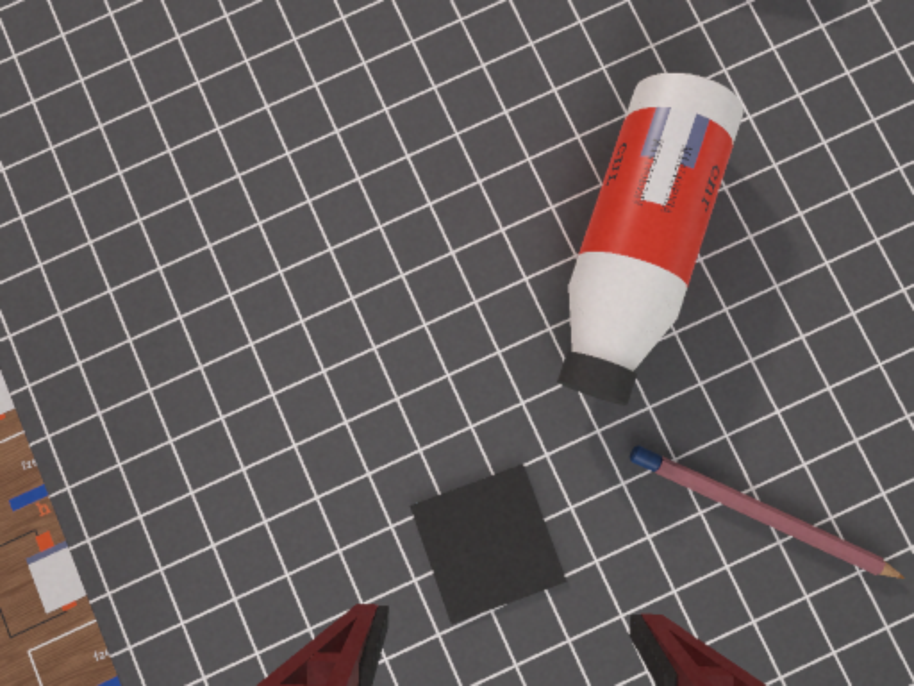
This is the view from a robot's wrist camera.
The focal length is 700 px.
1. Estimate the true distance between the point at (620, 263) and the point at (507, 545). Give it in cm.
13 cm
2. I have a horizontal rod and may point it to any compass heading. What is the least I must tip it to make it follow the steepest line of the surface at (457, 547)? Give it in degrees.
0°
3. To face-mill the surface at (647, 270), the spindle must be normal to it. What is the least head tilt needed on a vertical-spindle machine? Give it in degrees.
5°
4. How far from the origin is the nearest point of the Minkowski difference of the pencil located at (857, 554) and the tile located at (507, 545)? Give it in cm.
4 cm
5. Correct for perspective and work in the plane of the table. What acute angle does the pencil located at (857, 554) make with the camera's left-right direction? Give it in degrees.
25°
